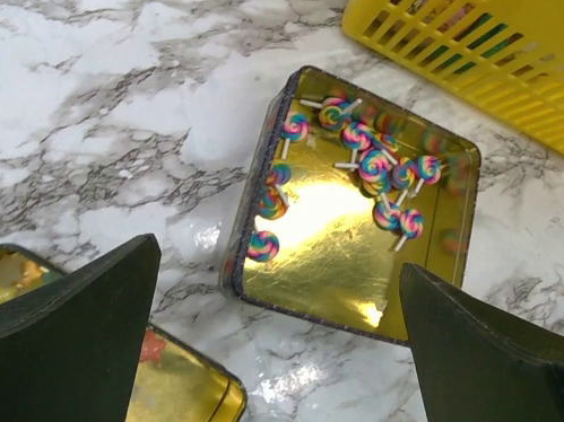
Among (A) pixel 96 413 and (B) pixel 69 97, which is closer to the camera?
(A) pixel 96 413

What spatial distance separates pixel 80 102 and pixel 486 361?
312 millimetres

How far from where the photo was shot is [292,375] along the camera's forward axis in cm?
33.0

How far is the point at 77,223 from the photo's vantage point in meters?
0.299

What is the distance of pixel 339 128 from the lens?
1.199 feet

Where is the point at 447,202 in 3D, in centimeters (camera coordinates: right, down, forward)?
(15.0, -0.8, 39.8)

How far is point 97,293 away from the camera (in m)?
0.111

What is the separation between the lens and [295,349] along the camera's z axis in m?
0.335

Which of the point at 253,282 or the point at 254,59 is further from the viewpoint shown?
the point at 254,59

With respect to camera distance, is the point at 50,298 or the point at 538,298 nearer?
the point at 50,298

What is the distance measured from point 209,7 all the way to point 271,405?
1.027ft

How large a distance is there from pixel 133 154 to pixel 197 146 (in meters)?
0.046

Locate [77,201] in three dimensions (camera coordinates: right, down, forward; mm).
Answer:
(-138, -6, 302)

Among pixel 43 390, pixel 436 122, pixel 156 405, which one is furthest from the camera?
pixel 436 122

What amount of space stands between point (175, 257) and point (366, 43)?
0.246m

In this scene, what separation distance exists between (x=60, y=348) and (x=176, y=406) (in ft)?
0.762

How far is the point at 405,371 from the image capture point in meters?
0.362

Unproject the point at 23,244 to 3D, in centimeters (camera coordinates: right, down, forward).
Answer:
(-16.7, 2.2, 28.7)

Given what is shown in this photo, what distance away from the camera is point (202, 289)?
320 mm

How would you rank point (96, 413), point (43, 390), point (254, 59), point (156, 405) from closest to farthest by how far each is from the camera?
point (43, 390) < point (96, 413) < point (156, 405) < point (254, 59)

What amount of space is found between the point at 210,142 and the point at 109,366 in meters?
0.244

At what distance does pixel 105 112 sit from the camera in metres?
0.318

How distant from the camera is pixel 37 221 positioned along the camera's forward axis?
0.958 feet
